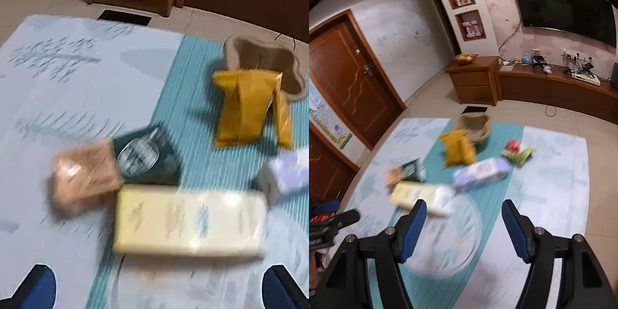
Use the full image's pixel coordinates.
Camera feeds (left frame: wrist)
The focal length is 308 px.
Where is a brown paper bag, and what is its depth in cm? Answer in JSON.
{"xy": [266, 62], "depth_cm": 33.8}
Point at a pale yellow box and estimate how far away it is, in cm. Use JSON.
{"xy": [188, 221], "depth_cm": 23.3}
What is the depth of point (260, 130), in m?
0.30
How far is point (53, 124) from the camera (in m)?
0.31
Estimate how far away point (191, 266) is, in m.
0.26
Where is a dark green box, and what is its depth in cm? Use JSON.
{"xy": [149, 156], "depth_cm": 26.2}
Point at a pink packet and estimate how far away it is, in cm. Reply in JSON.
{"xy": [86, 175], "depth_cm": 25.3}
